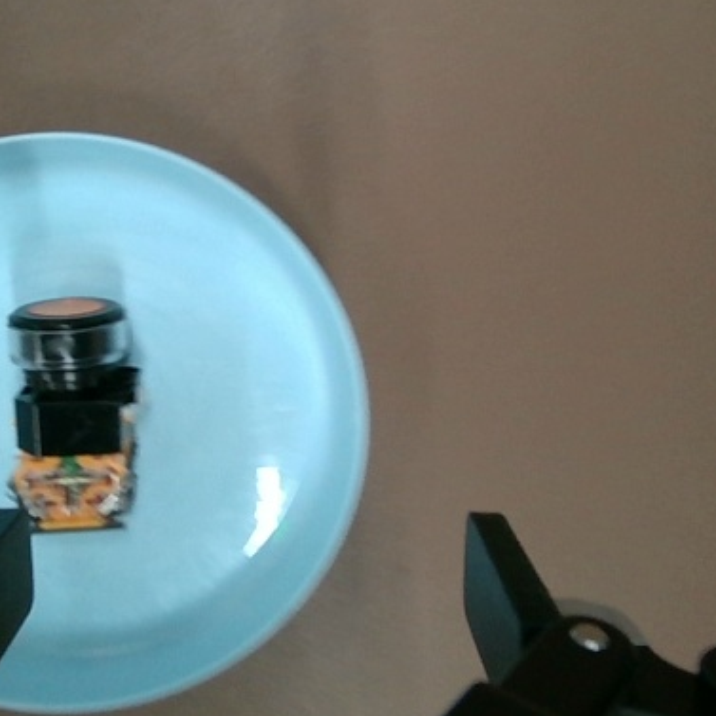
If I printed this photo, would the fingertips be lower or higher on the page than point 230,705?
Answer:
higher
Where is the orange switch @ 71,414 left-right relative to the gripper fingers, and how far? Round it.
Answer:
left by 6 centimeters
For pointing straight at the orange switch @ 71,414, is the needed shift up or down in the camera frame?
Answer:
up
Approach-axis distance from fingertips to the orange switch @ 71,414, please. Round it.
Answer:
approximately 6 centimeters
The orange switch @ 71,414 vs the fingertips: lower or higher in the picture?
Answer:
higher
